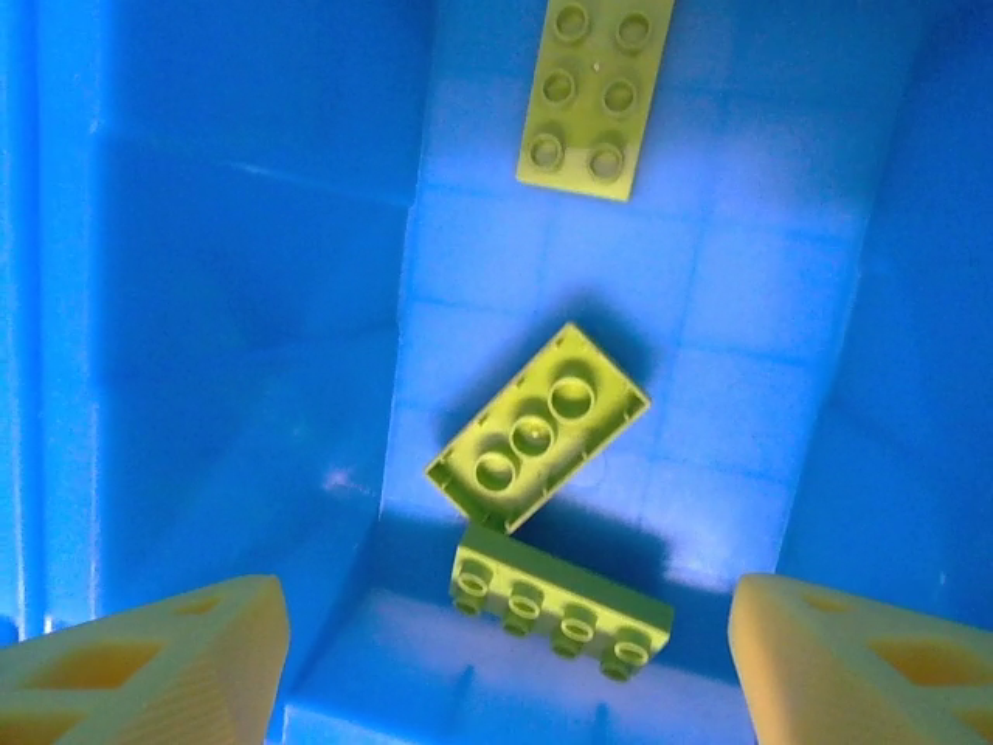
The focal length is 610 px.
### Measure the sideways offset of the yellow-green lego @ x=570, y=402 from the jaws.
right by 2 cm

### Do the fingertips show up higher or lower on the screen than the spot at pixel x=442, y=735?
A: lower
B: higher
B: higher

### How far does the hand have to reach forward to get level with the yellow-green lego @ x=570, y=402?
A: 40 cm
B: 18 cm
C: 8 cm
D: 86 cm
C: 8 cm

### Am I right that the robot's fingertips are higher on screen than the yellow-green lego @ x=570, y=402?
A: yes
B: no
B: no

